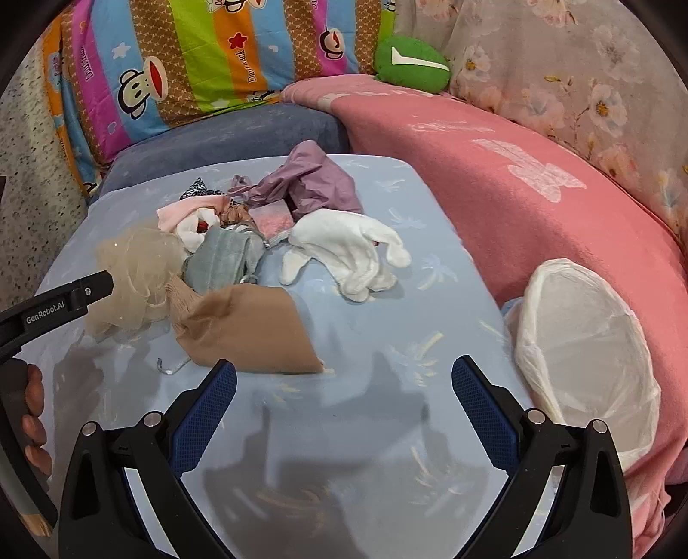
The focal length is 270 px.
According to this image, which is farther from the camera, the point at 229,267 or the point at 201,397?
the point at 229,267

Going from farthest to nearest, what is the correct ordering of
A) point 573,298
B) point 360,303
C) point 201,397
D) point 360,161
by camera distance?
point 360,161 → point 573,298 → point 360,303 → point 201,397

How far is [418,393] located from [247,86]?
3.471 ft

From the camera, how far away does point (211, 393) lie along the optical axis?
8.5 cm

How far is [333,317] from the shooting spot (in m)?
0.21

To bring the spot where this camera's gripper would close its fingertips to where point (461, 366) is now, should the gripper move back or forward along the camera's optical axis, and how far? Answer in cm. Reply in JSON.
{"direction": "back", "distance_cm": 2.7}

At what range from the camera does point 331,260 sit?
242mm

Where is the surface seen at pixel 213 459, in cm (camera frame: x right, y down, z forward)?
(-8.5, 10.9, 13.0)

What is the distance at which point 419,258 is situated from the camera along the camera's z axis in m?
0.26

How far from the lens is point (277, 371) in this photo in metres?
0.17

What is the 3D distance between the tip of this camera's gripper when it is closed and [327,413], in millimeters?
54

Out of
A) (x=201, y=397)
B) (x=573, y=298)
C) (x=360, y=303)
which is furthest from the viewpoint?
(x=573, y=298)

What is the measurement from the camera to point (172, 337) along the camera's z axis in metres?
0.19

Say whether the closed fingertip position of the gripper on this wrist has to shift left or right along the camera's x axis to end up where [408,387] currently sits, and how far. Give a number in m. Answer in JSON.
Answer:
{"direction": "right", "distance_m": 0.042}

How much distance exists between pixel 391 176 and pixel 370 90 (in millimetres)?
607

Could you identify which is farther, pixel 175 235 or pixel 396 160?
pixel 396 160

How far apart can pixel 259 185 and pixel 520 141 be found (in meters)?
0.66

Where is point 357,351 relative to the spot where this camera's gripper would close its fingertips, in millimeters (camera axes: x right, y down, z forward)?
(7, 8, 60)

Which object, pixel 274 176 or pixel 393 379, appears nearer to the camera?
pixel 393 379

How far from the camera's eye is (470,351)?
190mm

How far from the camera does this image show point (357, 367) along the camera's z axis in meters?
0.18

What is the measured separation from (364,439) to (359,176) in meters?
0.34

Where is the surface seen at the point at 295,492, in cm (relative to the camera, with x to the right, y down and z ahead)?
(-3.0, 12.1, 12.3)

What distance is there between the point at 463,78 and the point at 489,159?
2.769 ft

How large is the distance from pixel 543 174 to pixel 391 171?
0.994 feet

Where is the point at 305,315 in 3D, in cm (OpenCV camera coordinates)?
(-3.1, 2.0, 20.8)

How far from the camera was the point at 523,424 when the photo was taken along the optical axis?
62 mm
